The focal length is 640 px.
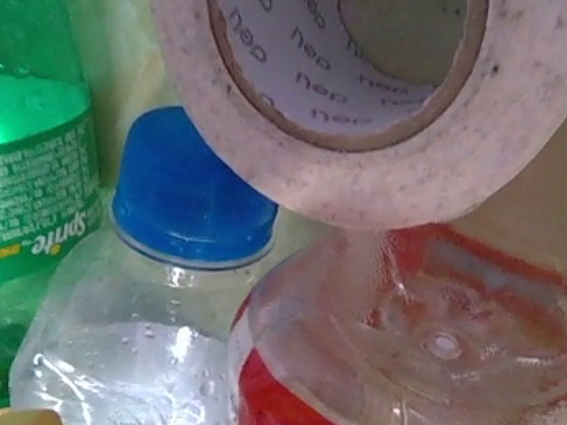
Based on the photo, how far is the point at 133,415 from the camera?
4.64 inches

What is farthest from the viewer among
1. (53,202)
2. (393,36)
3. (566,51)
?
(53,202)

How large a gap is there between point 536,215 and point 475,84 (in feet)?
0.155

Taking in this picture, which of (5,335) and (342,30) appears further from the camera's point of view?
(5,335)

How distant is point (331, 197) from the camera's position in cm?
9.4

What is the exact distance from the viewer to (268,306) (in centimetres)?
9.8

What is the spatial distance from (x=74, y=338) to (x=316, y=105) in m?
0.061

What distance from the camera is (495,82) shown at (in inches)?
2.92

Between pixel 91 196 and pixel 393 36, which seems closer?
pixel 393 36

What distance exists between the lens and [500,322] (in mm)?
93

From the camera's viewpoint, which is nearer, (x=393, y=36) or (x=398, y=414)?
(x=398, y=414)

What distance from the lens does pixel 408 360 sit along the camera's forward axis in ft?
0.289

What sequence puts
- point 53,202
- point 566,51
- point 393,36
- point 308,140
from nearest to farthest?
point 566,51
point 308,140
point 393,36
point 53,202

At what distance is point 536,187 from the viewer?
0.112 meters

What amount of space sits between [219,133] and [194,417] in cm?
5.3

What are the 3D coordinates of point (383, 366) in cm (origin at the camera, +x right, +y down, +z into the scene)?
(1.4, 2.1, 8.7)

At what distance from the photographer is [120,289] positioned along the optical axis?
0.385ft

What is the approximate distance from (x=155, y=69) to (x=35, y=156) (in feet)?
0.115

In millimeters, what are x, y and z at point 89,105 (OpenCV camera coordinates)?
(-45, -25, 152)

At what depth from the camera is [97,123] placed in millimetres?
171

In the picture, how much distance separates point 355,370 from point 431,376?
0.010 meters

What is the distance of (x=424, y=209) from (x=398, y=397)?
0.025m

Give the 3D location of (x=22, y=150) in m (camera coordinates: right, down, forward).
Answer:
(-0.053, -0.013, 0.134)
